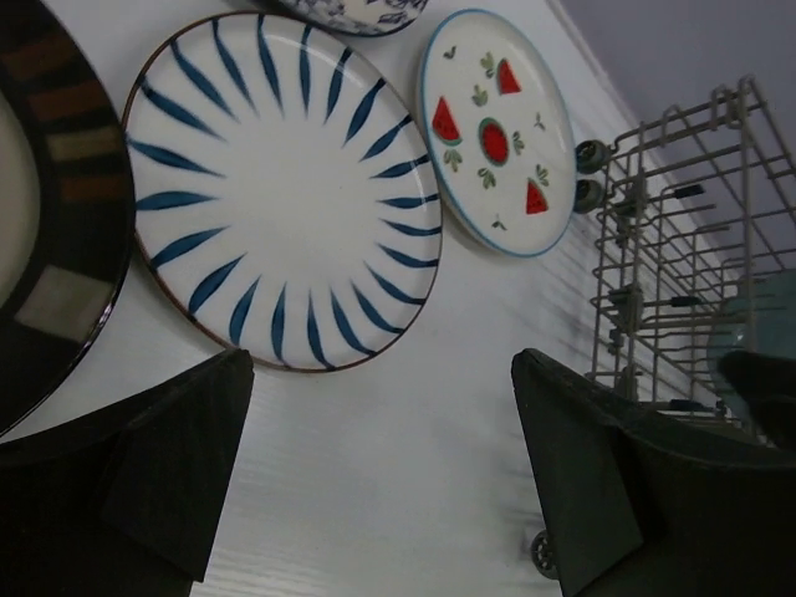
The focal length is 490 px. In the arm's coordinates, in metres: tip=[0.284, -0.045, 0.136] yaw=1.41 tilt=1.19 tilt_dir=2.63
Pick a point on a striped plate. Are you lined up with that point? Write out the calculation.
Striped plate: at (280, 205)
Going straight down, the gripper lands at: (226, 370)
Error right in the picture ~ 0.024 m
Error up in the picture ~ 0.093 m
Picture right, in the arm's axes = (cos(yaw), sin(yaw)) = (cos(1.41), sin(1.41)) = (0.160, 0.987)
Picture up, in the arm's axes = (-sin(yaw), cos(yaw)) = (-0.987, 0.160)
Move = error right * picture right + error up * picture up = 0.024 * (0.160, 0.987) + 0.093 * (-0.987, 0.160) = (-0.088, 0.039) m
Target = tip + move = (0.284, -0.045) + (-0.088, 0.039) = (0.196, -0.006) m
Length of the move = sqrt((-0.088)**2 + 0.039**2) = 0.096 m
Lined up (within 0.02 m)? 0.096 >= 0.02, so no
